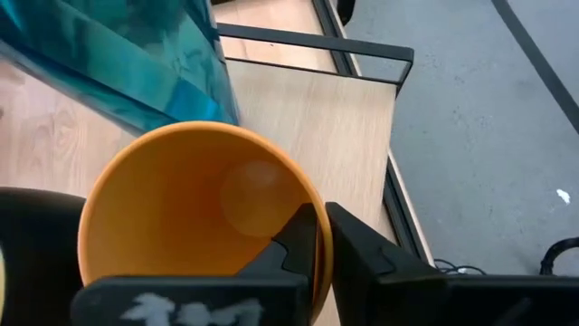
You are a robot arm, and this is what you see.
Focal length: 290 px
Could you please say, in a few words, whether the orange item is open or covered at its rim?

Open at the rim

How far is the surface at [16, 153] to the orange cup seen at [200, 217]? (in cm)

40.1cm.

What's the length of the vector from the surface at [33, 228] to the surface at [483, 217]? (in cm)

132.0cm.

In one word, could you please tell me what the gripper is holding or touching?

Cup

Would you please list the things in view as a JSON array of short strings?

["orange cup", "black gripper", "shiny teal object", "light wooden surface", "black metal frame", "dark rounded object", "black cable", "grey floor"]

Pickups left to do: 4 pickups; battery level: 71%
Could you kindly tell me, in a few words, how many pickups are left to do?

4 pickups

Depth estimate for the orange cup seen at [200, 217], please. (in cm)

14.8cm.

